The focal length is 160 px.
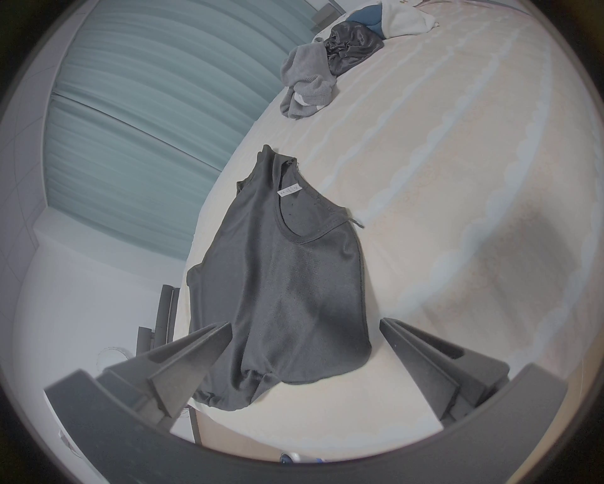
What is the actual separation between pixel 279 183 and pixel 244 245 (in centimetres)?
12.0

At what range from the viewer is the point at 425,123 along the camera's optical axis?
0.364 feet

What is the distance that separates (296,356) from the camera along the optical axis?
122 mm

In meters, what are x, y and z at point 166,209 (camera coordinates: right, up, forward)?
(-1.563, 0.381, 1.523)

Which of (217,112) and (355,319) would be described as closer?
(355,319)

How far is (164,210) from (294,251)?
2106mm

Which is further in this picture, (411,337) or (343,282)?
(343,282)

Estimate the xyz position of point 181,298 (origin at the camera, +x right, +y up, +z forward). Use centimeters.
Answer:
(-63.2, -29.3, 71.2)

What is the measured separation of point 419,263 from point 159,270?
2766mm

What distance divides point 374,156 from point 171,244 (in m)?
2.60

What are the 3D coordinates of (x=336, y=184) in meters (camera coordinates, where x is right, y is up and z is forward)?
(0.039, 0.065, 0.174)

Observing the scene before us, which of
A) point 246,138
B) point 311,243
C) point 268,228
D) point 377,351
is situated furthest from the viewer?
point 246,138

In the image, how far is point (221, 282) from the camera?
12.67 inches

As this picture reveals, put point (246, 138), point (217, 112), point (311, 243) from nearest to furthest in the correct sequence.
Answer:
point (311, 243) < point (246, 138) < point (217, 112)

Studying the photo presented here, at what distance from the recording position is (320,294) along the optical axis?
0.14 meters

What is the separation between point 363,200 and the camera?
142 mm

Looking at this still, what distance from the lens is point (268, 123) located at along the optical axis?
0.58 m

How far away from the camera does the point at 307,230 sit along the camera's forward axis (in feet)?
0.60

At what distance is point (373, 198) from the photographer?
0.14 meters

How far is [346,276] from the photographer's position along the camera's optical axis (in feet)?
0.42

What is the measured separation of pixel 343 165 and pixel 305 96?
22.5cm

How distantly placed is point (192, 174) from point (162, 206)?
582 millimetres
